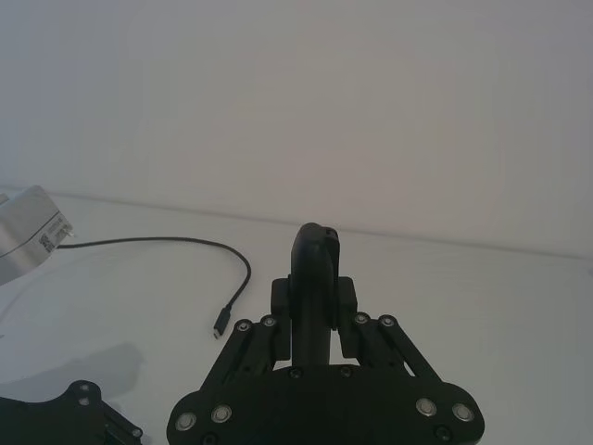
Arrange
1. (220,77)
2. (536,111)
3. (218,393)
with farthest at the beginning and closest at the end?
(220,77)
(536,111)
(218,393)

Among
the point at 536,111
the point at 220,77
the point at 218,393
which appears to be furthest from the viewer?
the point at 220,77

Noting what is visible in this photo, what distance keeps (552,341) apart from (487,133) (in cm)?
25.4

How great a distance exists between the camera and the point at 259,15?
44.9cm

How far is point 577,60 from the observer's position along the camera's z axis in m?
0.405

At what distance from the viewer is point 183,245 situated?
0.499 metres

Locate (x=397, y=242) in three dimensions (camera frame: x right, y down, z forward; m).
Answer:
(0.143, 0.029, 0.528)

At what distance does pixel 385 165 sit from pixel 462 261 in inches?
6.55

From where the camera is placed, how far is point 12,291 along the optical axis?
0.405 meters

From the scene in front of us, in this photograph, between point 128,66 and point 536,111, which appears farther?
point 128,66

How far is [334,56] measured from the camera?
454 mm

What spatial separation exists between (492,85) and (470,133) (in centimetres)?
6.0

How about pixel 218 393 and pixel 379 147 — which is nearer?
pixel 218 393

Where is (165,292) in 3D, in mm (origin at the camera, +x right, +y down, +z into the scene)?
(-151, 79, 412)

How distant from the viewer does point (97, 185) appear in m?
0.635

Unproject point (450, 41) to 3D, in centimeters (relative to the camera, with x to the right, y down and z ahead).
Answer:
(17.7, -21.1, 42.0)

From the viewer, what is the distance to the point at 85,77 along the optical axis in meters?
0.540

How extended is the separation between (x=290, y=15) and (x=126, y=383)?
17.15 inches

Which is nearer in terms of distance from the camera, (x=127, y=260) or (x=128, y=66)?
(x=127, y=260)

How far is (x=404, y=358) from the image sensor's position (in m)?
0.130

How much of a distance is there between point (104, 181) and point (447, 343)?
58.7cm

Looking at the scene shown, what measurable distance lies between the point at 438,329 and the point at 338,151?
267mm

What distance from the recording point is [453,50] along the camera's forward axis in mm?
424
